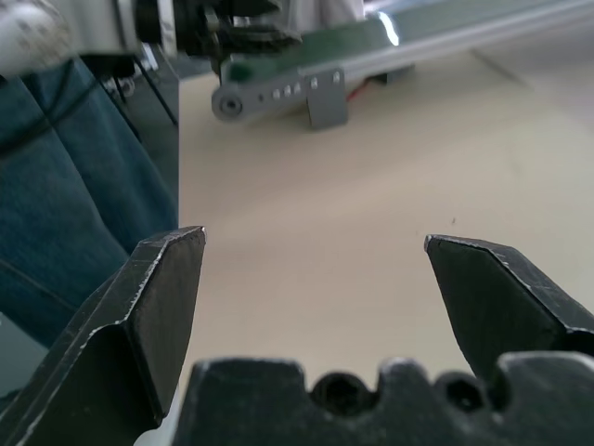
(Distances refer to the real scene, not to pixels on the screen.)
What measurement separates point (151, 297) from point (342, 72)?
34.6 centimetres

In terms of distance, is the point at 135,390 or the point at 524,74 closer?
the point at 135,390

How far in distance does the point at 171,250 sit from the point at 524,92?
0.440 metres

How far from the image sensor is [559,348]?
0.059 metres

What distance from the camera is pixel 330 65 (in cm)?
36.1

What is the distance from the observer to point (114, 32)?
0.974ft

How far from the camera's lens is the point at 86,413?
5.5cm

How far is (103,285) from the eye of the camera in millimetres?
65

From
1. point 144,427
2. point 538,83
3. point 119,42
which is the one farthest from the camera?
point 538,83

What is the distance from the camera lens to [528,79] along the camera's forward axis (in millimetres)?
405

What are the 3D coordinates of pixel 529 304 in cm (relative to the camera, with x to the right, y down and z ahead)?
(4.2, 1.5, 6.5)

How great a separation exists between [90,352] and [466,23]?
435 millimetres

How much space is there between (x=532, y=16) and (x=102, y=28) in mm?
403

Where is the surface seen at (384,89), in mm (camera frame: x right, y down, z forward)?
(109, -155, 435)

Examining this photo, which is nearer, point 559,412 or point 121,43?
point 559,412

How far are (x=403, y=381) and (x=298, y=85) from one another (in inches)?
13.62

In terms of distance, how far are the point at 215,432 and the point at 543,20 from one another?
482 mm

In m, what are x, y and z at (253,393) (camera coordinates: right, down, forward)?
(-0.005, 0.022, 0.046)

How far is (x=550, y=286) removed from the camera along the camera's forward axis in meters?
0.067

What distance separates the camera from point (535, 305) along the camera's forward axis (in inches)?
2.50

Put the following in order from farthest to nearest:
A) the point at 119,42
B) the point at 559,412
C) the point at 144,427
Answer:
1. the point at 119,42
2. the point at 144,427
3. the point at 559,412

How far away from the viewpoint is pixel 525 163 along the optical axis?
31.9cm

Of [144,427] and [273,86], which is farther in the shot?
[273,86]
